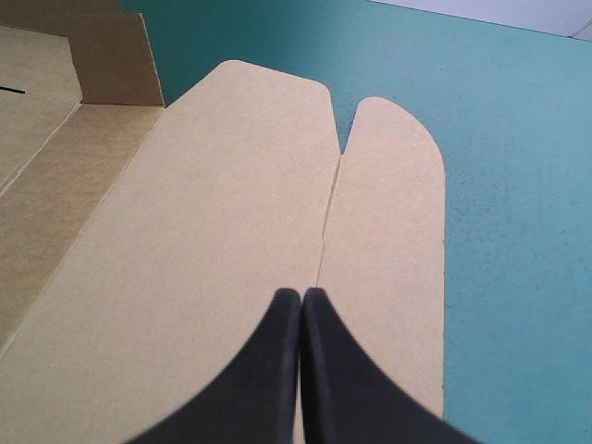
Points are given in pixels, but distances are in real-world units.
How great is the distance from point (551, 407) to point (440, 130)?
0.902 feet

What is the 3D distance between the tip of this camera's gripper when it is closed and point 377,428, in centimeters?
6.0

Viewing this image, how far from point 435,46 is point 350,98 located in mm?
165

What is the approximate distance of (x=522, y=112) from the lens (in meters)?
0.511

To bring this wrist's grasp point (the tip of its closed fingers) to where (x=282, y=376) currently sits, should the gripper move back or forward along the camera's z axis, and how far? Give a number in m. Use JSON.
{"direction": "back", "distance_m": 0.044}

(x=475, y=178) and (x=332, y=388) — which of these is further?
(x=475, y=178)

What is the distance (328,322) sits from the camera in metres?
0.098

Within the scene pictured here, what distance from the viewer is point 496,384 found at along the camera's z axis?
31.2 cm

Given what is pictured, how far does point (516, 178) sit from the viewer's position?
44.2cm

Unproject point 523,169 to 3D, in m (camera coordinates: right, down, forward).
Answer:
(0.223, -0.030, 0.451)

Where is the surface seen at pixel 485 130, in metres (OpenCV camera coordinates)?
(0.201, -0.074, 0.486)

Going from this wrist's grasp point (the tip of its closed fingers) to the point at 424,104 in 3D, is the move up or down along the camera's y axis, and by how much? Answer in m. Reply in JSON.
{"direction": "up", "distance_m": 0.139}

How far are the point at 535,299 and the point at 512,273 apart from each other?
0.98 inches

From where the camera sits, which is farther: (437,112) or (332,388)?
(437,112)

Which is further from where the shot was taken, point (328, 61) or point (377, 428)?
point (328, 61)

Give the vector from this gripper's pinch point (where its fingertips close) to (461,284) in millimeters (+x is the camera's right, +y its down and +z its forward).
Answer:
(129, 34, 238)

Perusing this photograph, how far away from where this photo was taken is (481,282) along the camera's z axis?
36.3 centimetres

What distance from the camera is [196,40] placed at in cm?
56.5

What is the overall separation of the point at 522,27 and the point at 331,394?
70.8 cm

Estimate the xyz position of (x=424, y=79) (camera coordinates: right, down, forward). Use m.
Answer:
(0.152, -0.143, 0.541)

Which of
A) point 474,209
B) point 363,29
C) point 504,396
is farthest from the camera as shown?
point 363,29

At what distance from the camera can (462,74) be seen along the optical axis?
1.811 feet

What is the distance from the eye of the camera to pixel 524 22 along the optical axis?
642 millimetres

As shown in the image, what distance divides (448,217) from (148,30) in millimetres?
424

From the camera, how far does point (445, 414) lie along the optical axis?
0.297m

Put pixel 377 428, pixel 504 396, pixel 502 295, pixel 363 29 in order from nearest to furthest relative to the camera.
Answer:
pixel 377 428
pixel 504 396
pixel 502 295
pixel 363 29

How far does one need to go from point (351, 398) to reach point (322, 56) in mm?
530
